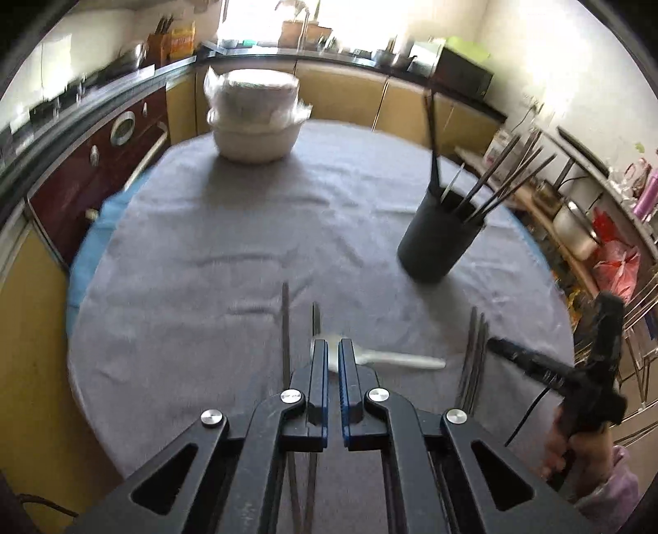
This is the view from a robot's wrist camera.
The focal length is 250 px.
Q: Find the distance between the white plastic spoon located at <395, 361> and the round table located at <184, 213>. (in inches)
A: 12.7in
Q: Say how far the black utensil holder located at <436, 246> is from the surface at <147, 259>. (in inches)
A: 13.2in
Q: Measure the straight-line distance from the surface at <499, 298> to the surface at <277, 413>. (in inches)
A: 14.7in
